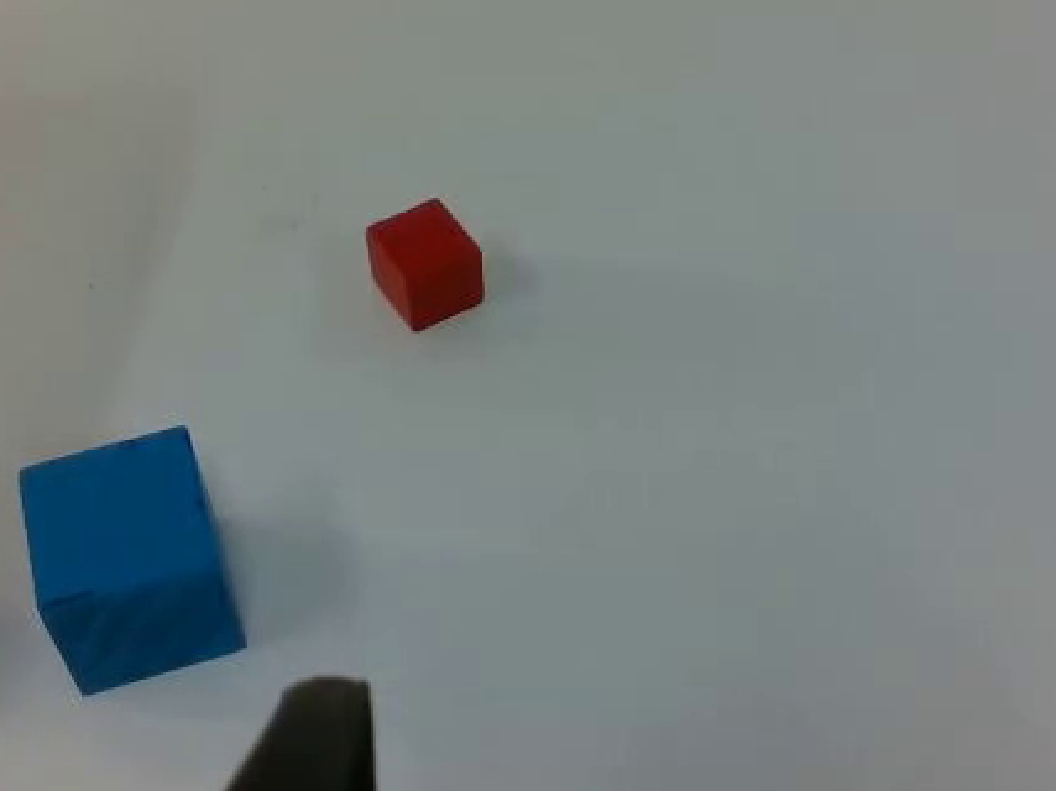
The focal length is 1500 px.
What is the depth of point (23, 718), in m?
0.43
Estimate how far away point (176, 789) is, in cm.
41.4
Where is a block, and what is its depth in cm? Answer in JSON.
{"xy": [134, 604], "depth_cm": 40.6}
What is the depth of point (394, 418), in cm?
49.3
